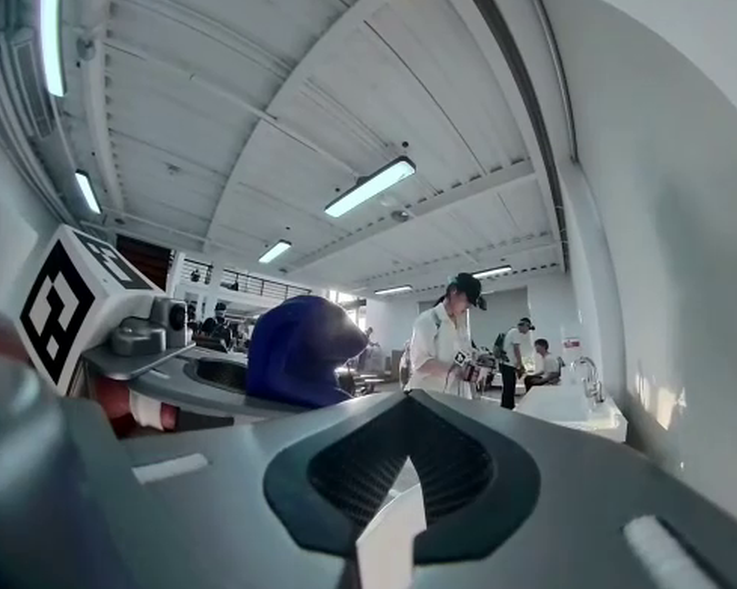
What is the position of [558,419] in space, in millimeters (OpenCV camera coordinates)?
(915, 656, 821)

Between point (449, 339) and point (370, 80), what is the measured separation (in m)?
2.280

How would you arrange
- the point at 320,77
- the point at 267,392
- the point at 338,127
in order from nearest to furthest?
the point at 267,392, the point at 320,77, the point at 338,127

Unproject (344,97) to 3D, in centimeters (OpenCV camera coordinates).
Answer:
(-30.7, -184.8, 175.5)

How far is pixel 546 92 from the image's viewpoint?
938 mm

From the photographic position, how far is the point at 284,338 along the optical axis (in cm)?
15.6

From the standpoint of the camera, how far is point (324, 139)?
228.3cm

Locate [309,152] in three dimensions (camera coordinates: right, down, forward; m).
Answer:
(-0.760, -1.678, 2.482)

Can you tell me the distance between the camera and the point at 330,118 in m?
1.998

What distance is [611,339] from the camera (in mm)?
974

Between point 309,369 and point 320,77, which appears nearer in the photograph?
point 309,369

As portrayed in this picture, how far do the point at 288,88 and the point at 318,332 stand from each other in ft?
7.964

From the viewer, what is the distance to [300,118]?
196.5 centimetres

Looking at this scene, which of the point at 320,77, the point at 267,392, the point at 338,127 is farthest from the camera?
the point at 338,127

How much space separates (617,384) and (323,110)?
10.905 feet

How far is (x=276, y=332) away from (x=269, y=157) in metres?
3.106

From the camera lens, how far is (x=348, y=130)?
2.158 meters

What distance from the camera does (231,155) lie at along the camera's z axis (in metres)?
2.338

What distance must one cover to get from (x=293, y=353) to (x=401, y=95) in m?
2.532

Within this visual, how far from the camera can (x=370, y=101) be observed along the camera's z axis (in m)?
1.819

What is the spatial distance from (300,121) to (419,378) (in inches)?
102.72

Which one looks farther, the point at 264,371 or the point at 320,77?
the point at 320,77

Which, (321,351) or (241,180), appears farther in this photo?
(241,180)
